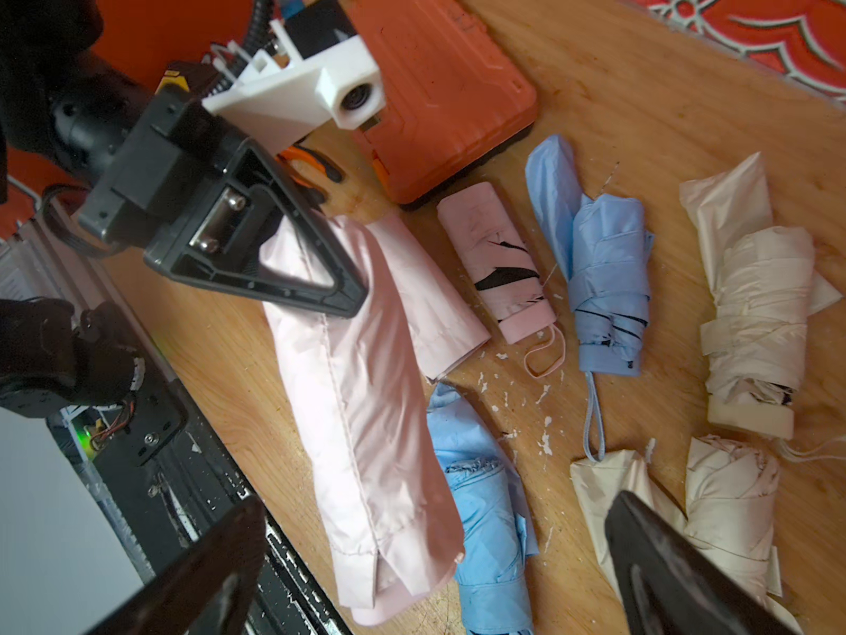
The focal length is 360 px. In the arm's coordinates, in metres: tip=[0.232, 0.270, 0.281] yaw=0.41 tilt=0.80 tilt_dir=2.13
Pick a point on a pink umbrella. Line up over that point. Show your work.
Pink umbrella: pixel (491, 263)
Going straight down, the gripper lands at: (479, 461)
Gap right in the image ≈ 0.016 m
Gap up in the image ≈ 0.173 m
Image right, in the arm's axes = (cos(yaw), sin(yaw)) = (cos(0.41), sin(0.41)) = (0.917, 0.399)
Image up, in the arm's axes = (-sin(yaw), cos(yaw)) = (-0.399, 0.917)
Move = gap right × image right + gap up × image up = 0.016 × (0.917, 0.399) + 0.173 × (-0.399, 0.917) = (-0.054, 0.165) m
New position = tip + move = (0.232, 0.270) + (-0.054, 0.165) = (0.178, 0.435) m
Length of the move = √((-0.054)² + 0.165²) = 0.174 m
Already lined up (within 0.02 m)? 0.174 ≥ 0.02, so no
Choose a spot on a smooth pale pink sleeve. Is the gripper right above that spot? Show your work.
Smooth pale pink sleeve: pixel (361, 395)
Going straight down, the gripper lands at: (479, 461)
Gap right in the image ≈ -0.044 m
Gap up in the image ≈ 0.033 m
Image right, in the arm's axes = (cos(yaw), sin(yaw)) = (cos(0.41), sin(0.41)) = (0.917, 0.399)
Image up, in the arm's axes = (-sin(yaw), cos(yaw)) = (-0.399, 0.917)
Move = gap right × image right + gap up × image up = -0.044 × (0.917, 0.399) + 0.033 × (-0.399, 0.917) = (-0.054, 0.013) m
New position = tip + move = (0.232, 0.270) + (-0.054, 0.013) = (0.178, 0.283) m
Length of the move = √((-0.054)² + 0.013²) = 0.056 m
Lined up (within 0.02 m)? 0.056 ≥ 0.02, so no
